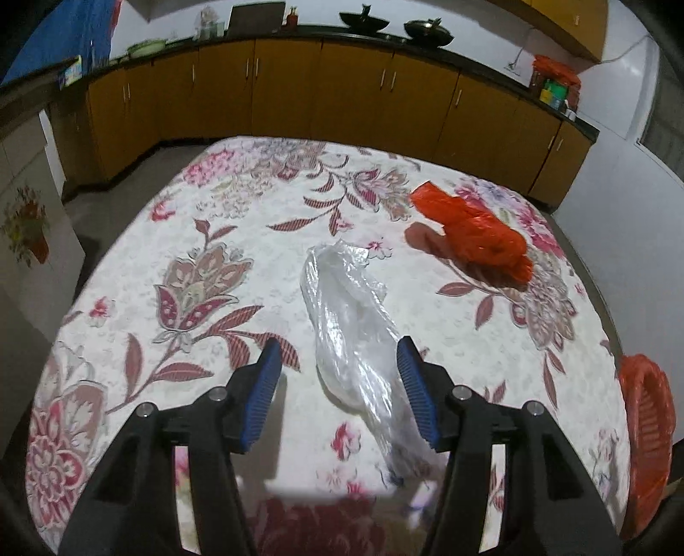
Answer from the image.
est. distance the crumpled red plastic bag @ 475,235 to point 423,235:
5.7 cm.
depth reading for the crumpled red plastic bag @ 475,235:
19.4 cm.
distance from camera to the floral tablecloth @ 193,223:
21.2 cm.
depth at point 374,82:
112.0 cm.
point 417,112 depth:
122.5 cm.
farther from viewpoint point 292,452 vs point 423,235:
Point 423,235.
front-most of point 259,492, point 122,268:
Point 259,492.
